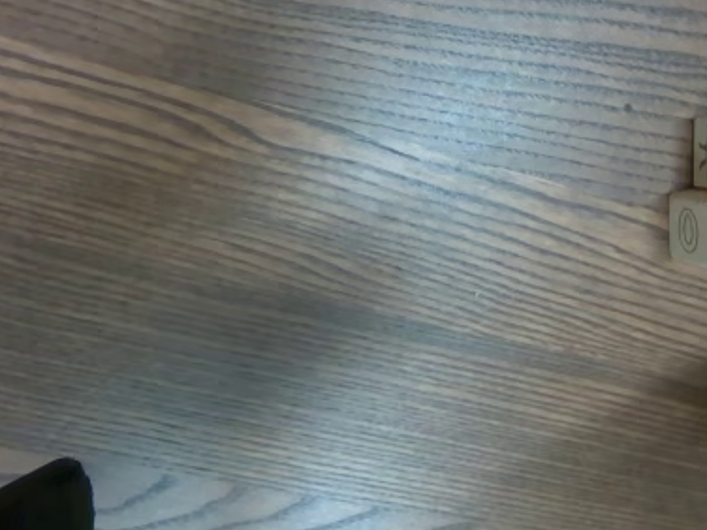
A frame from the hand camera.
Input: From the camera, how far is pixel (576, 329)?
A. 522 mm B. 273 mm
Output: B
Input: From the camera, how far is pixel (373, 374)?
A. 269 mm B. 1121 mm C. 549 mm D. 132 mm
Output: A
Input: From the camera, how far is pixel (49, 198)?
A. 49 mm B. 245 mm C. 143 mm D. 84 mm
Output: B
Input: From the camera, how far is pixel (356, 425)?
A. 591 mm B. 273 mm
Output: B
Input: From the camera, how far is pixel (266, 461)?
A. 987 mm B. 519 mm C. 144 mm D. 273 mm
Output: D
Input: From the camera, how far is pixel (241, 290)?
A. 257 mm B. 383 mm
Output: A
